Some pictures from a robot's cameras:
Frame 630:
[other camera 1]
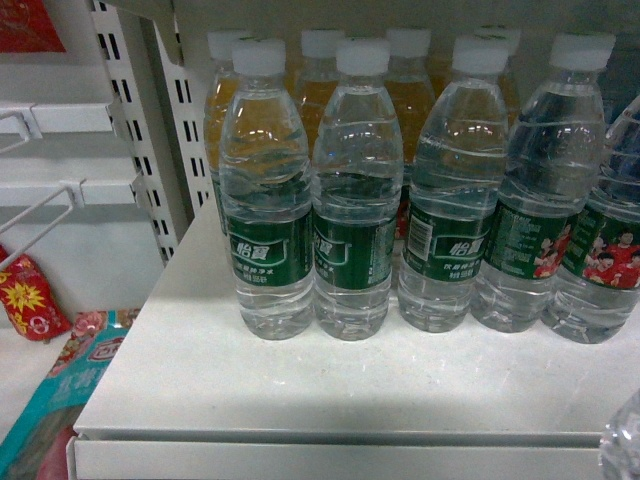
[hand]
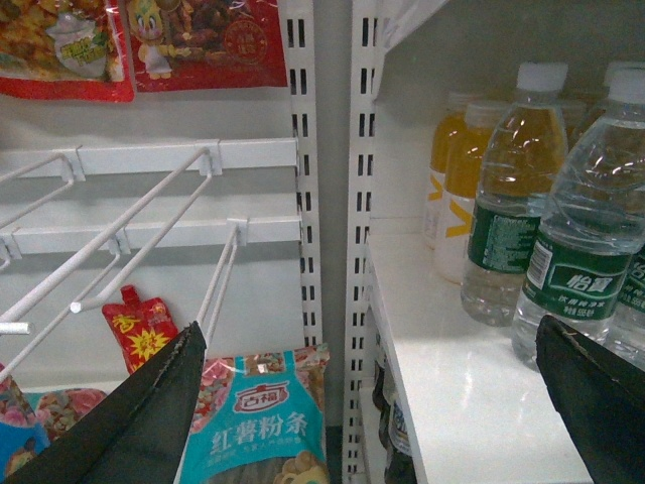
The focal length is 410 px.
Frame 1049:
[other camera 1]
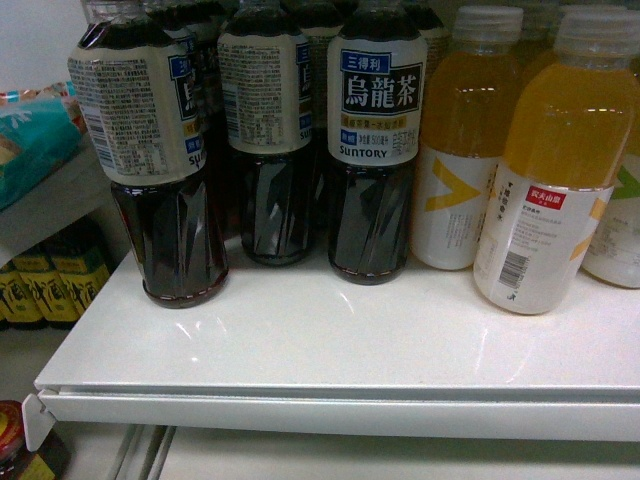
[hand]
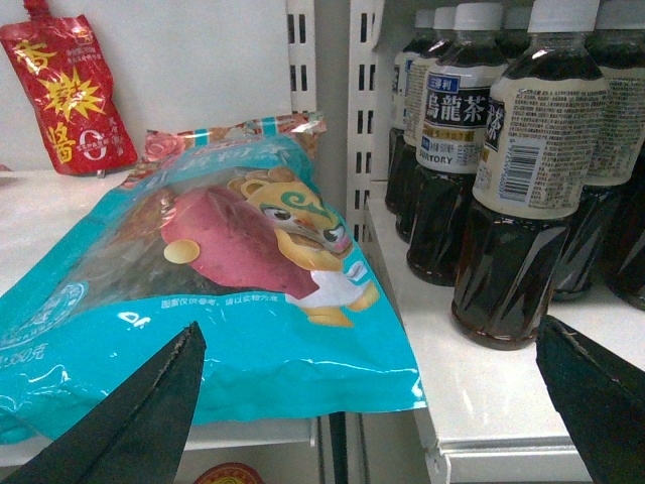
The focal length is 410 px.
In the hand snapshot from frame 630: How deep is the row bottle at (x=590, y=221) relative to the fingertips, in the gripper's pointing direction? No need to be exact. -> 6 inches
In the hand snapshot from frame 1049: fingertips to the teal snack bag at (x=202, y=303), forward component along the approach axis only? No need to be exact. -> 3 inches
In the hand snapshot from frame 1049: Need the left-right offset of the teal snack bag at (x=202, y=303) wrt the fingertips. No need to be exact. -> Left by 3 inches
